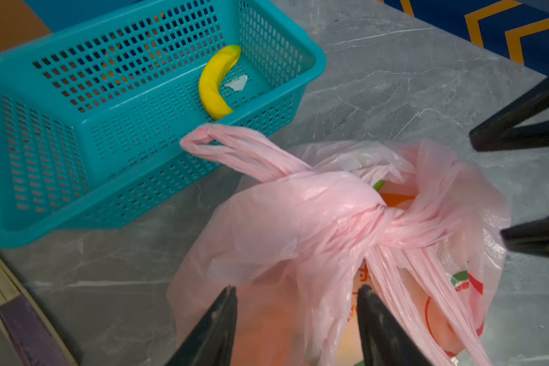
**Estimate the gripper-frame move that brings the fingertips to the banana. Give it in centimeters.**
12.0 centimetres left, 5.8 centimetres up, 35.5 centimetres forward.

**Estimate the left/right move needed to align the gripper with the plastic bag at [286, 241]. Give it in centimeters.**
0.5 centimetres left.

